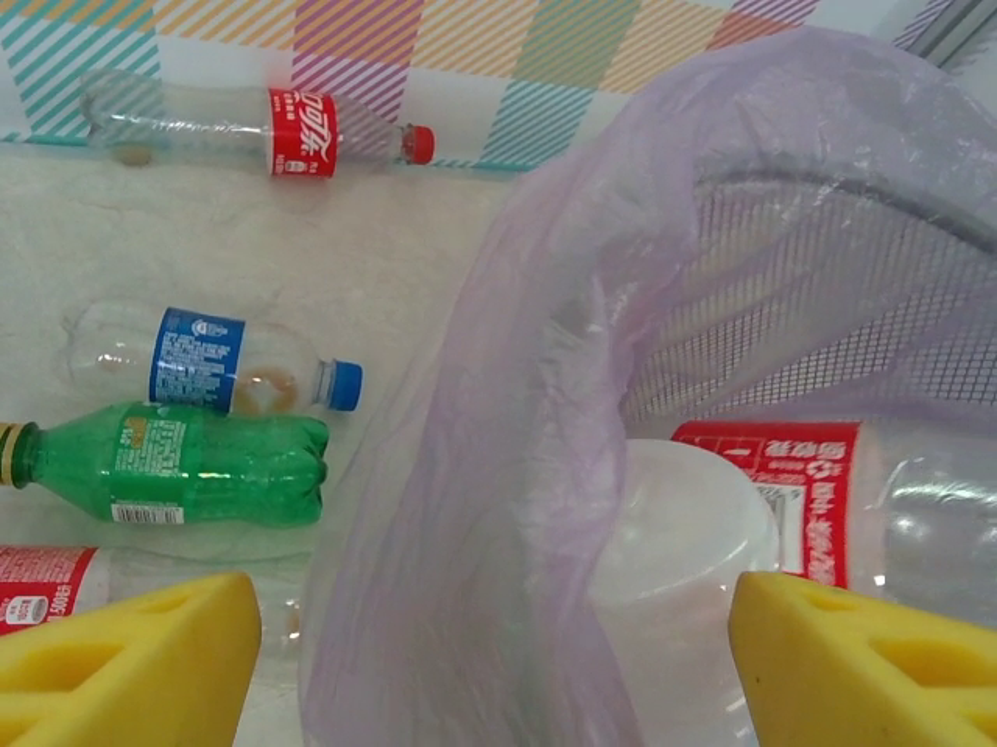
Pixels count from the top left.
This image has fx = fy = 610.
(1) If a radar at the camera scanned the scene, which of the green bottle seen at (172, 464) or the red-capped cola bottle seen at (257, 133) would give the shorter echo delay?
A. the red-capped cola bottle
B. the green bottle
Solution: B.
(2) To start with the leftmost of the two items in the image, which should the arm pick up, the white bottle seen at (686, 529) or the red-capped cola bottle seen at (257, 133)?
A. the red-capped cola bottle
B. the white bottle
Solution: A.
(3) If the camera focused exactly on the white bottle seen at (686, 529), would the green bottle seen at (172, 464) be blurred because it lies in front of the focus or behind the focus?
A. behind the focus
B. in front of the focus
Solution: A.
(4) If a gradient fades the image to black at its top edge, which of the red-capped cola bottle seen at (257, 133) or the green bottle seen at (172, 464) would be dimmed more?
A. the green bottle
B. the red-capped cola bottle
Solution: B.
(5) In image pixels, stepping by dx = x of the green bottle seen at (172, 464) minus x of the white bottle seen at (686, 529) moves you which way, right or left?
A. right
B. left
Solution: B.
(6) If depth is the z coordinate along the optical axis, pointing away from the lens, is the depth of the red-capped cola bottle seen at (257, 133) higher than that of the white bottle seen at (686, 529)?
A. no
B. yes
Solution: B.
